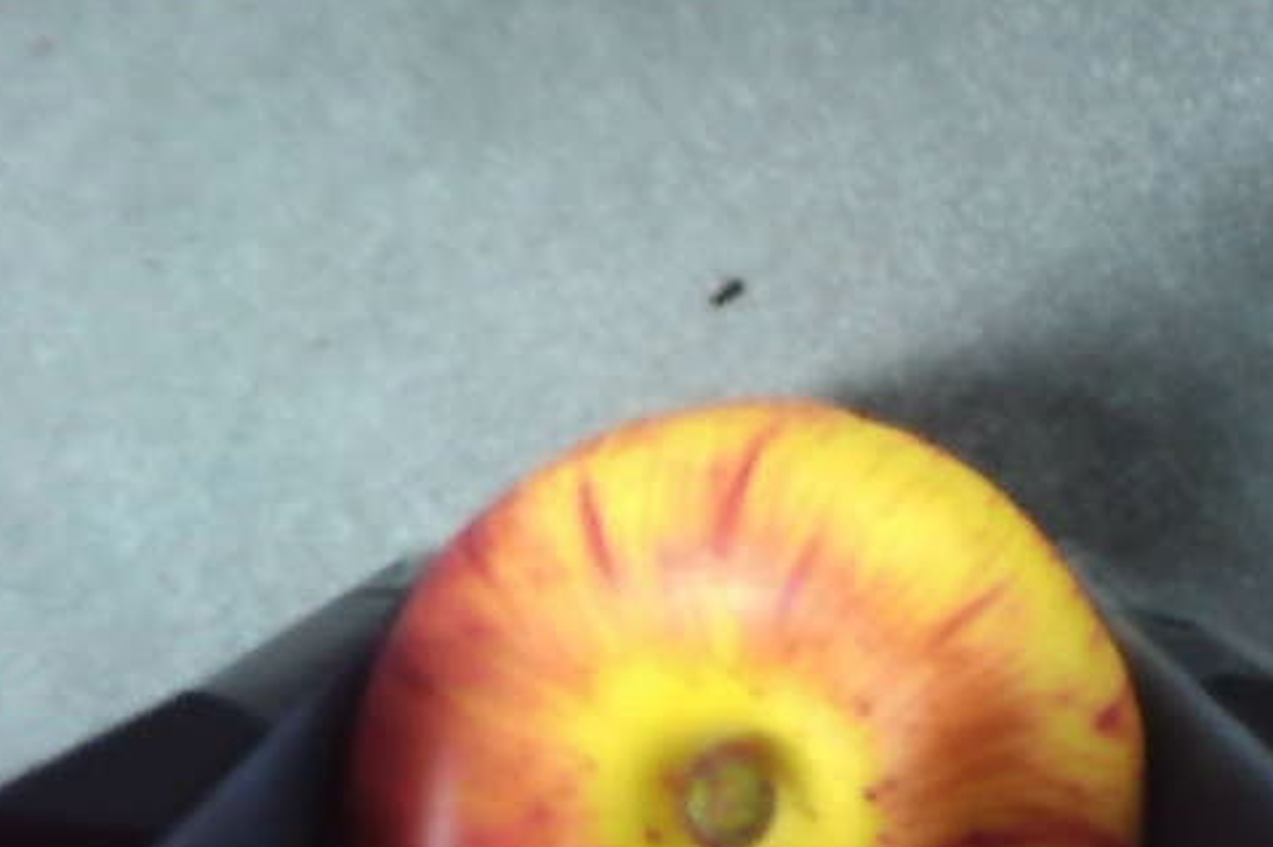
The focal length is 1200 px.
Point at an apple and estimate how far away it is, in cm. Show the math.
Location: (755, 648)
Edge pixels: (366, 697), (1133, 697)
Size in pixels = 1133 − 366 = 767 px
Actual size ≈ 5.9 cm
Distance from the camera = focal length × actual size ÷ size in pixels = 1200 × 5.9 ÷ 767 = 9.2 cm
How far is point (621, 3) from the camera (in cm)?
16.4
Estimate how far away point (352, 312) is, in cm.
16.0
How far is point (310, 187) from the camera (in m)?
0.163
